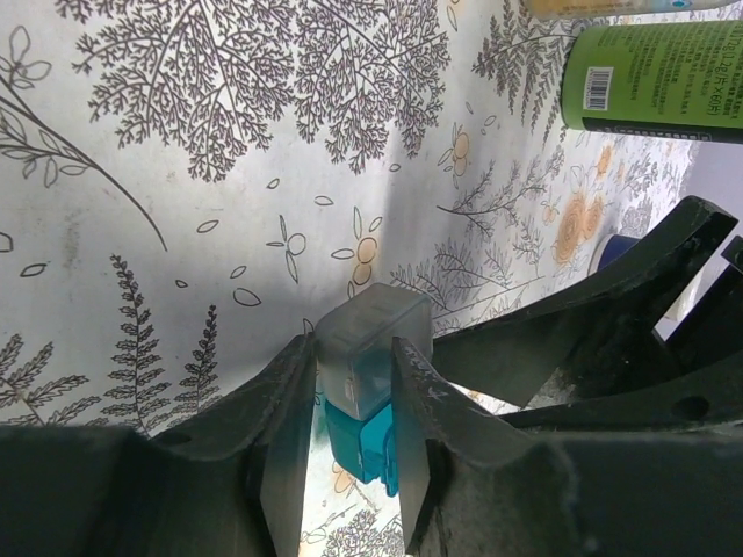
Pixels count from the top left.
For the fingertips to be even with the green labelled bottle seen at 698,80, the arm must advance 116 mm.
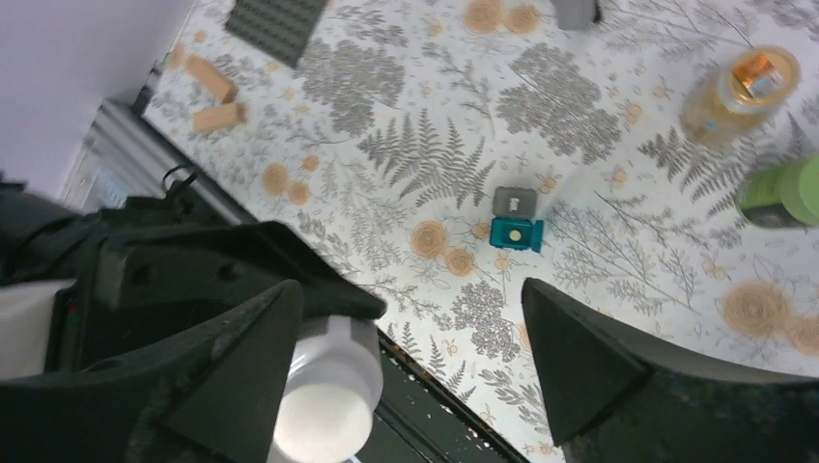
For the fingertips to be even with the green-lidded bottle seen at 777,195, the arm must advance 114 mm.
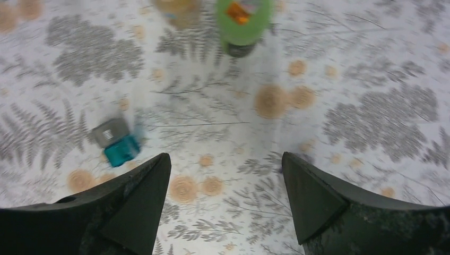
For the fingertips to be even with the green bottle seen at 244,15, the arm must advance 113 mm.
